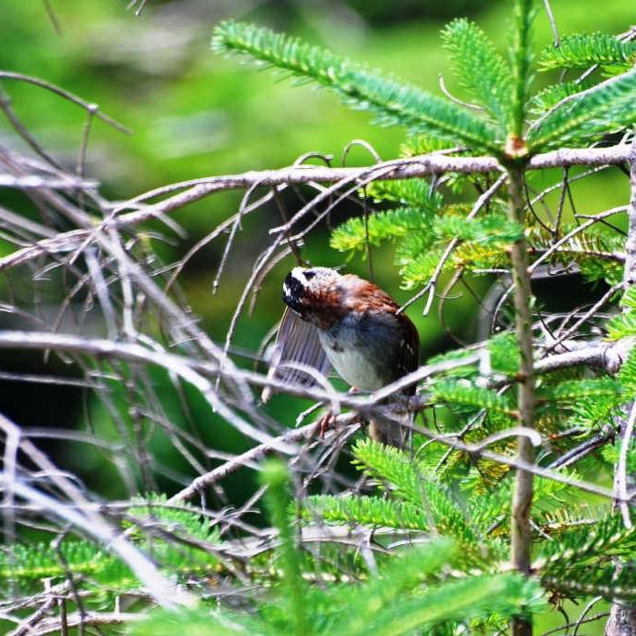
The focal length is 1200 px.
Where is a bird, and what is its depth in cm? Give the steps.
Position in the image: (343, 338)
Opposite edges: (284, 284), (410, 395)
Size in the image = √((410 - 284)² + (395 - 284)²) = 168 px
True size ≈ 9.5 cm
Depth = focal length · true size / size in the image = 1200 · 9.5 / 168 = 67.9 cm
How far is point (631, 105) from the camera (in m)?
0.378
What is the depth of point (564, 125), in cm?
38.0
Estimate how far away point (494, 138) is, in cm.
38.1
